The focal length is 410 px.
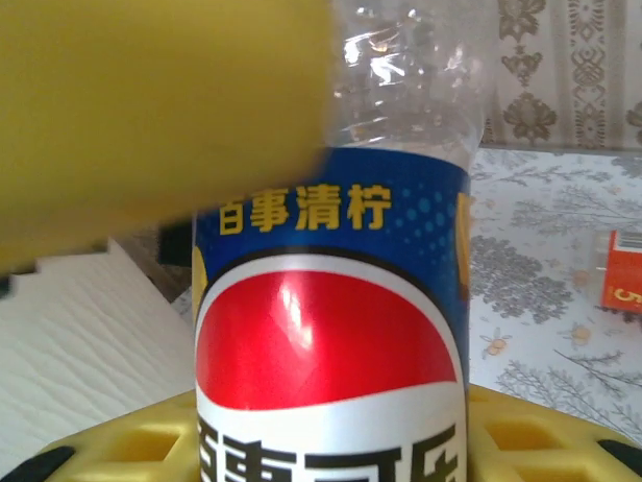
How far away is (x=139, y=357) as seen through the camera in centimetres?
37.9

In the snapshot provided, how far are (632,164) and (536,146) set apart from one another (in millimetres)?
135

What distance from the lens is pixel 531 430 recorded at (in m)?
0.07

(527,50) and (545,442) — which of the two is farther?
(527,50)

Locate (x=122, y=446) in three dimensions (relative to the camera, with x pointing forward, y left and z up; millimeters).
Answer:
(67, 33, -34)

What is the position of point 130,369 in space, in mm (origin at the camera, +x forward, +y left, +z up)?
(370, 173, -117)

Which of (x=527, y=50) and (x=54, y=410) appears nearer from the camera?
(x=54, y=410)

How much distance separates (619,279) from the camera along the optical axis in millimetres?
273

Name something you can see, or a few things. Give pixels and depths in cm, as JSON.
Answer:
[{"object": "blue-capped bottle", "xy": [330, 337], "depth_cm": 5.0}]

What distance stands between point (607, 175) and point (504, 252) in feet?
0.47

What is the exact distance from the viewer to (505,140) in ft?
1.85

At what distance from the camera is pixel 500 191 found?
1.544 feet

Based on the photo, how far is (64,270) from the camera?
32.6 centimetres

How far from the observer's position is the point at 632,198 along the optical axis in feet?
1.25

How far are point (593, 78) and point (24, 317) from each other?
577 mm

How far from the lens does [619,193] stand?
39.3cm

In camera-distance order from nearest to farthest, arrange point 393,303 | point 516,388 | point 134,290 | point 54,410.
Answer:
point 393,303
point 516,388
point 54,410
point 134,290

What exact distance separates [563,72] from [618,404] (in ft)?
1.18
